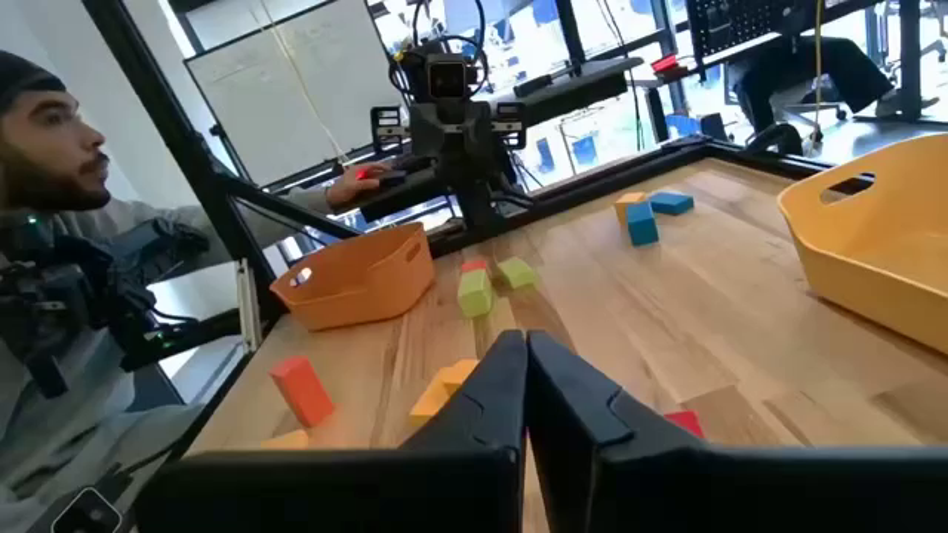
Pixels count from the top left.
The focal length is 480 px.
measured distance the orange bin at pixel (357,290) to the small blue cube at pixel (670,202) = 40.1 cm
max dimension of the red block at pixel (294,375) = 6.6 cm
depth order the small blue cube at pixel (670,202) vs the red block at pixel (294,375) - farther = the small blue cube
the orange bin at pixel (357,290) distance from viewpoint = 59.0 cm
